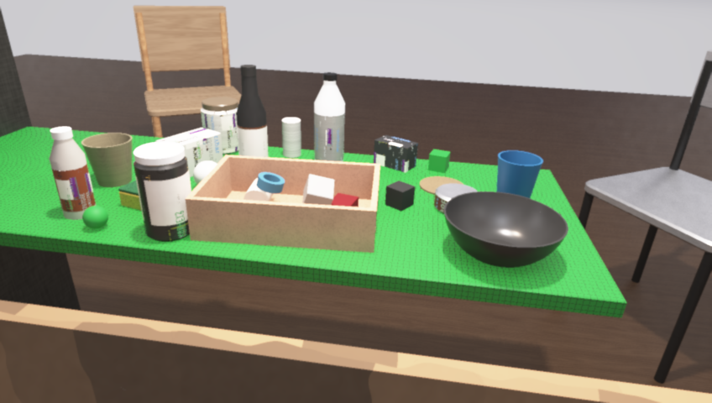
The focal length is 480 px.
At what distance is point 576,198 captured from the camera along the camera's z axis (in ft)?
8.239

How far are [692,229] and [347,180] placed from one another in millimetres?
947

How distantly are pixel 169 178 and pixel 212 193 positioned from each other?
4.85 inches

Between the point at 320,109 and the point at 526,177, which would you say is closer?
the point at 526,177

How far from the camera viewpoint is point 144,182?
73.1 centimetres

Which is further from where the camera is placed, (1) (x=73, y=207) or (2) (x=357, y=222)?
(1) (x=73, y=207)

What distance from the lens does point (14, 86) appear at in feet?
4.045

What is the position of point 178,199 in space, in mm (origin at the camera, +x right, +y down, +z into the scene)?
(-278, -3, 756)

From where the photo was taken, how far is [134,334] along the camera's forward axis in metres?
0.349

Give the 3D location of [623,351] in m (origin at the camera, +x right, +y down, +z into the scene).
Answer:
(0.827, 0.463, 1.491)

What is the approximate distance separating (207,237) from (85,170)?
25.1 cm

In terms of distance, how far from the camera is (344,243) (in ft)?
2.520

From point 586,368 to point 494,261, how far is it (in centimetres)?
94.5

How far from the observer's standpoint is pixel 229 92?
2.405 m

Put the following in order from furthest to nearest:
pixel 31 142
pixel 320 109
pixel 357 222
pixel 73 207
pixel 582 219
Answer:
pixel 582 219
pixel 31 142
pixel 320 109
pixel 73 207
pixel 357 222

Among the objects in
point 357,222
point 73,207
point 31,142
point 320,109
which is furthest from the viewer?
point 31,142

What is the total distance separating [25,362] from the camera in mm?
376

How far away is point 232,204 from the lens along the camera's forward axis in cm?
75.3

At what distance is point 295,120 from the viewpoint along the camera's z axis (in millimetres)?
1119

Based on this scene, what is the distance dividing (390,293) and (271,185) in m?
0.972

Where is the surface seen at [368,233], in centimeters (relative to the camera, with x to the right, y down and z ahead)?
(1.9, 5.1, 75.8)

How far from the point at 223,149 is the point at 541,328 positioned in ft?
3.778

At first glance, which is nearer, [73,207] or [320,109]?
[73,207]
